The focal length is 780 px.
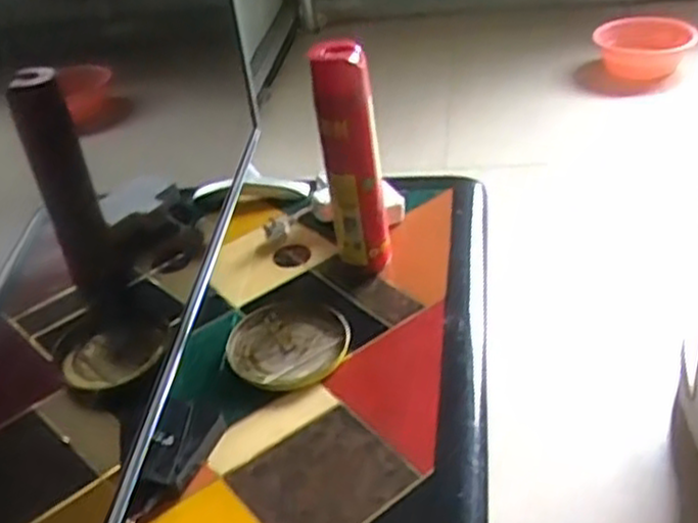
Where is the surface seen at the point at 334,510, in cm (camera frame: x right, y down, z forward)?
(-1.3, 22.7, 71.3)

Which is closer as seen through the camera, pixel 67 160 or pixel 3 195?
pixel 67 160

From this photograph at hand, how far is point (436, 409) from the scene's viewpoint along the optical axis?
783 millimetres

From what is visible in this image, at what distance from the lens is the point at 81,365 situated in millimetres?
905

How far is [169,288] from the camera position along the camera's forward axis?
1.02 metres

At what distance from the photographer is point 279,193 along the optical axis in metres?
1.17

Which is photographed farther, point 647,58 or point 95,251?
point 647,58

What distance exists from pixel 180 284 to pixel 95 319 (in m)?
0.12

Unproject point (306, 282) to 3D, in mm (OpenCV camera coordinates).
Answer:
(-55, 27, 990)

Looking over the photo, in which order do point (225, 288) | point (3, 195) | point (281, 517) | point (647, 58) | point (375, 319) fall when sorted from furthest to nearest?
point (647, 58), point (3, 195), point (225, 288), point (375, 319), point (281, 517)

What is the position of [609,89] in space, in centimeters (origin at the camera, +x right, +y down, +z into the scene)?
(79.1, -52.3, 239.6)

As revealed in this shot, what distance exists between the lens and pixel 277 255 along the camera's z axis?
1056 mm

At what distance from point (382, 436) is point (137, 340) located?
35.4 centimetres

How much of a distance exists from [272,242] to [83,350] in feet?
0.96

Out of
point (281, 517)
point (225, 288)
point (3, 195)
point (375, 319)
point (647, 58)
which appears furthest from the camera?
point (647, 58)

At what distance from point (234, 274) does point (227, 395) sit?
0.24m

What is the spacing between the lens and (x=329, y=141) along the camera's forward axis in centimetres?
88.1

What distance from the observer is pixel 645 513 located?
3.834 ft

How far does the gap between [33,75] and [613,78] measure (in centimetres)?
199.8

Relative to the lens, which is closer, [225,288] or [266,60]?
[225,288]

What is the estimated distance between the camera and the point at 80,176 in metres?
1.00

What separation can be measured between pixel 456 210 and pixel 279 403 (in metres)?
0.41

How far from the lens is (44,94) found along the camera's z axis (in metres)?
0.91
